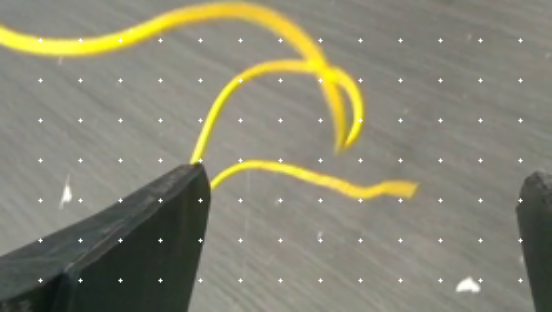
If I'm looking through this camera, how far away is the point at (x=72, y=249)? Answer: The depth is 10.1 cm.
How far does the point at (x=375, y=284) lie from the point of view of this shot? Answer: 29.9 cm from the camera.
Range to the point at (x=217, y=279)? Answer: The camera is 35.0 cm from the point at (x=217, y=279).
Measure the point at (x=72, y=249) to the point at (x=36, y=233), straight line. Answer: roughly 36.5 cm
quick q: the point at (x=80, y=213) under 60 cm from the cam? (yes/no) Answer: yes
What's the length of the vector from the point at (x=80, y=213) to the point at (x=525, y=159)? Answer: It's about 28.5 cm.
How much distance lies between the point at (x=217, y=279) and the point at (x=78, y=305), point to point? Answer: Approximately 26.1 cm.
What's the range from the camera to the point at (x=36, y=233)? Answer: 44.2 cm.
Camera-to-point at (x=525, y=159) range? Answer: The point at (x=525, y=159) sits about 28.0 cm away.
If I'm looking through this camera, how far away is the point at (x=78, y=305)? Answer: I'd say 9.3 cm.
